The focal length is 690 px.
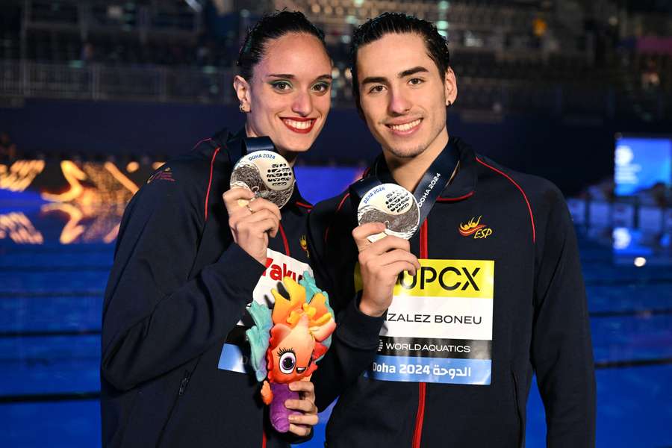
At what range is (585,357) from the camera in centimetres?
149

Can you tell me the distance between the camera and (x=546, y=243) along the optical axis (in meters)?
1.55

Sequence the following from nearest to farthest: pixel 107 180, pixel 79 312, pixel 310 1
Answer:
pixel 79 312, pixel 107 180, pixel 310 1

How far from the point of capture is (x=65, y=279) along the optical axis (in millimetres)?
6590

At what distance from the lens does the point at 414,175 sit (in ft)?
5.46

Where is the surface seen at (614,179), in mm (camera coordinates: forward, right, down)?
(16469, 6656, -1060)

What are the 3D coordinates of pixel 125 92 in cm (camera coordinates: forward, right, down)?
(1418, -433, -269)

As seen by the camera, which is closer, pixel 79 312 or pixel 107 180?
pixel 79 312

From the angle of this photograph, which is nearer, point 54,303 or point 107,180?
point 54,303

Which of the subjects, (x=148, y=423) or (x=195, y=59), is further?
(x=195, y=59)

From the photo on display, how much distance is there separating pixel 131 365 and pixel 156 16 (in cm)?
1672

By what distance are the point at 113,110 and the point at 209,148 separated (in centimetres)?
1355

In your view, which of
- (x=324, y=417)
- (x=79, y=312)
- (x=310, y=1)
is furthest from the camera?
(x=310, y=1)

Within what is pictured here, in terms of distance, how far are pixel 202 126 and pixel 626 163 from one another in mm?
9802

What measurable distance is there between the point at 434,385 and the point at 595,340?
3.70 m

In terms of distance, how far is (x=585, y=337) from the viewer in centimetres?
150

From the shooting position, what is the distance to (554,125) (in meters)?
16.2

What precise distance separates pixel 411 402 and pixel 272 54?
0.85 metres

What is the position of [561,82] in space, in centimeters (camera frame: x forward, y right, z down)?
(1738, 567, -356)

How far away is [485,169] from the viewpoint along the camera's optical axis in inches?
64.7

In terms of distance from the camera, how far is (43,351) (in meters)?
4.35

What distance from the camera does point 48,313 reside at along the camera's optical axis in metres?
5.30

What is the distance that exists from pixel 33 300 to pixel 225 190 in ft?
15.9
